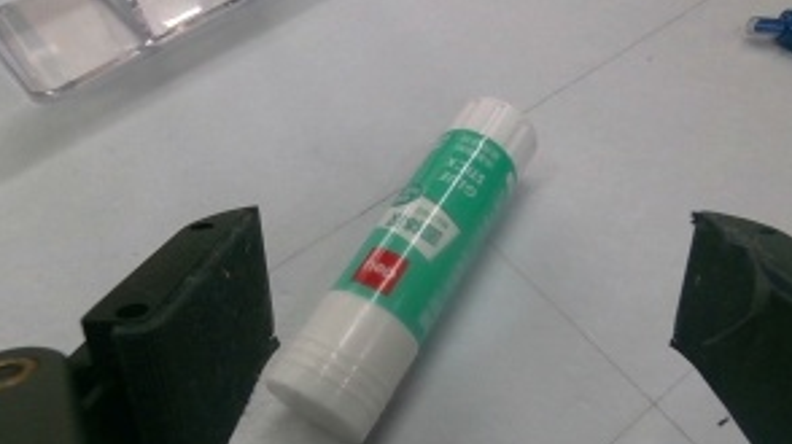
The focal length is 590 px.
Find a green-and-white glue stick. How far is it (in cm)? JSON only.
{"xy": [335, 375], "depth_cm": 12.5}
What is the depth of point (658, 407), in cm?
14.4
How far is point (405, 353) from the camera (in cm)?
13.3
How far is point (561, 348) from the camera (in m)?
0.151
